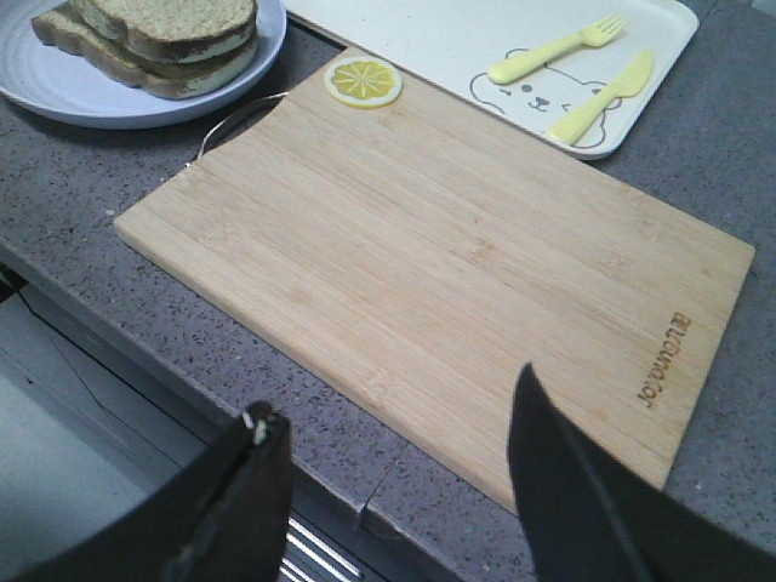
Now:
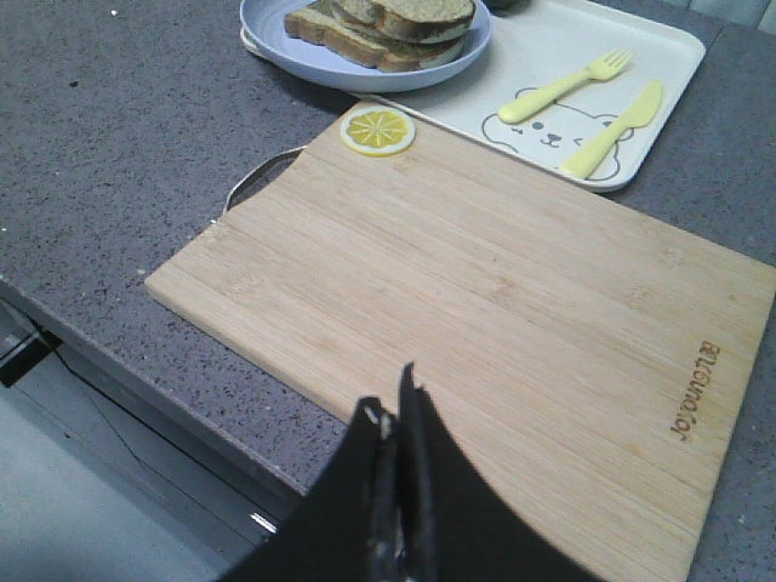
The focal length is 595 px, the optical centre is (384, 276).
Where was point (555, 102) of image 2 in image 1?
[546, 65]
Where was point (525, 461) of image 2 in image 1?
[494, 420]
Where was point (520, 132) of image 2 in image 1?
[509, 94]
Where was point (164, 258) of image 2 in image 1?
[134, 200]
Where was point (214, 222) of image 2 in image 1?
[188, 165]
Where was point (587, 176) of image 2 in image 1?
[573, 143]
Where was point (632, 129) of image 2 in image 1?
[620, 98]
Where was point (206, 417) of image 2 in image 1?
[174, 364]
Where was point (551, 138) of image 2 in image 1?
[539, 102]
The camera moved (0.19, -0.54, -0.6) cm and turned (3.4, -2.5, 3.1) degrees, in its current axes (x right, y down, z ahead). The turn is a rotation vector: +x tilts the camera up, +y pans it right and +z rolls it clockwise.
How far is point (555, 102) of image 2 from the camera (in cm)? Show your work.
In image 1: (546, 65)
Lens distortion: small
With the camera's turn undone = (546, 65) rotated by (-3.4, 2.5, -3.1) degrees = (560, 93)
Shift in y = 93 - 102 = -9 px, too small to triangulate
Depth by eye ~ 52.0 cm
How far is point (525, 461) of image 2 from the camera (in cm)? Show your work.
In image 1: (494, 420)
Lens distortion: small
With the camera's turn undone = (494, 420) rotated by (-3.4, 2.5, -3.1) degrees = (532, 452)
Shift in y = 452 - 461 = -9 px, too small to triangulate
Depth by eye ~ 30.3 cm
